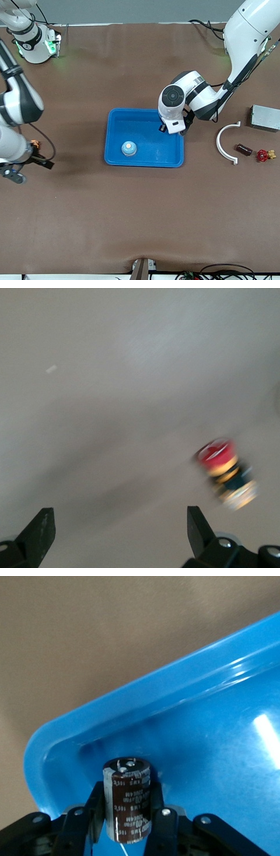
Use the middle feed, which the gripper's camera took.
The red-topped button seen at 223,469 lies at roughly 25.1 centimetres from the camera.
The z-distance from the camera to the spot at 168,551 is 29.8 centimetres.
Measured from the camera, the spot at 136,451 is 27.0 centimetres away.
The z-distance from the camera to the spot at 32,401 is 24.9 centimetres.
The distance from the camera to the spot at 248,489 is 26.3 centimetres.
